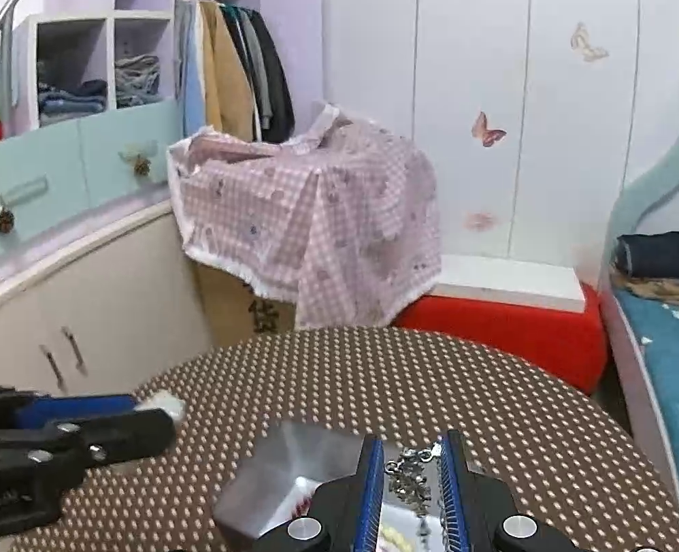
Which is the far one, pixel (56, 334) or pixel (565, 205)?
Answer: pixel (565, 205)
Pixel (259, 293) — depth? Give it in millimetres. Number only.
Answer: 994
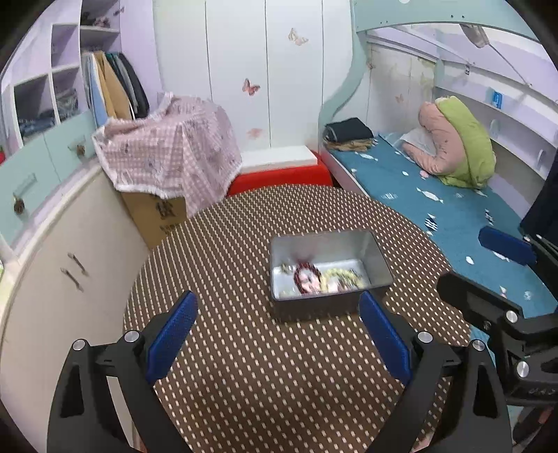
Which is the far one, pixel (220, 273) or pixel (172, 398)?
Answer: pixel (220, 273)
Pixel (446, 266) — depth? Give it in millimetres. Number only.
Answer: 303
